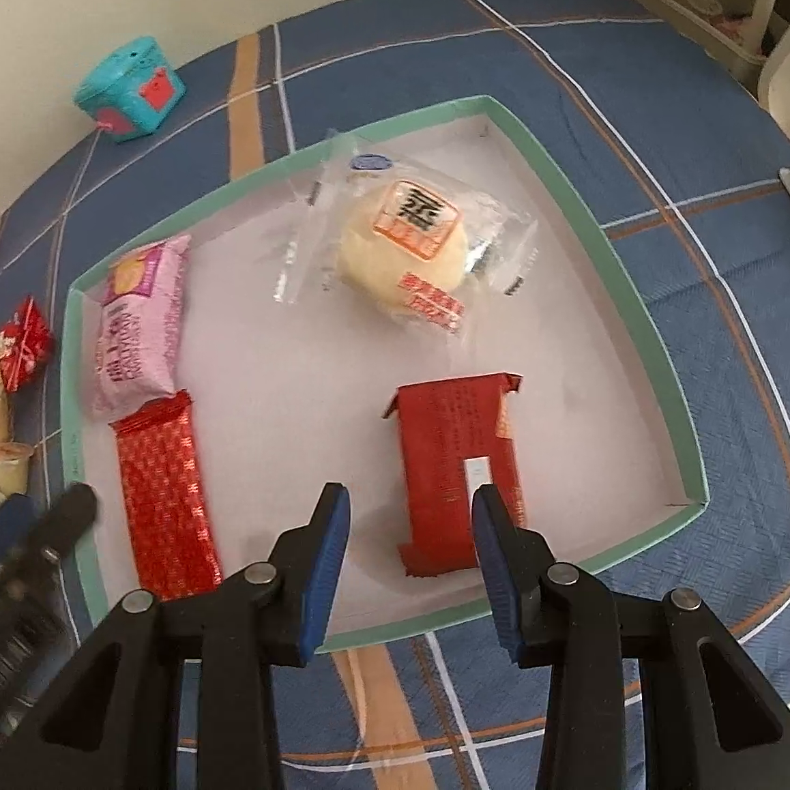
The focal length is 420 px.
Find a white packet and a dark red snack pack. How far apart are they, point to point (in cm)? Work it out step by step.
White packet: at (392, 228), depth ≈ 15.2 cm
Dark red snack pack: at (453, 425), depth ≈ 14.8 cm
Offset in the image plane ≈ 7.7 cm
Depth offset = 15.2 − 14.8 = 0.4 cm
Distance = √(offset in the image plane² + depth offset²) = √(7.7² + 0.4²) = 7.7 cm
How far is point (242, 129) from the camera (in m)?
0.251
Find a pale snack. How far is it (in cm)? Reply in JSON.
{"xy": [142, 299], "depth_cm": 18.1}
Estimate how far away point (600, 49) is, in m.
0.230
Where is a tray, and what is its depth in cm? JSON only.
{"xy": [290, 387], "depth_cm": 18.9}
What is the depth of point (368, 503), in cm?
16.9
